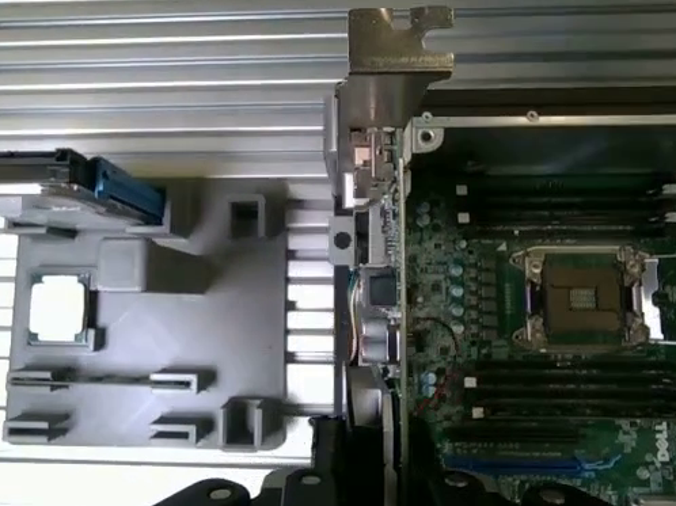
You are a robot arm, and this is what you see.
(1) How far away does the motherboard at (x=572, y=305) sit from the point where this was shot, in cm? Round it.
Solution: It's roughly 39 centimeters from the lens.
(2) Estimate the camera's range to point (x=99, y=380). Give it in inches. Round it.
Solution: 16 inches, roughly.
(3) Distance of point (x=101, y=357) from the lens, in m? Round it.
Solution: Estimated at 0.42 meters.
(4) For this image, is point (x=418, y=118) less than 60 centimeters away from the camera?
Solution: yes
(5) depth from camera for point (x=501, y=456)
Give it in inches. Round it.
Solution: Around 15 inches.
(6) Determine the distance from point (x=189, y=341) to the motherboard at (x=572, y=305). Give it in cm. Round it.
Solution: 29 centimeters or so.
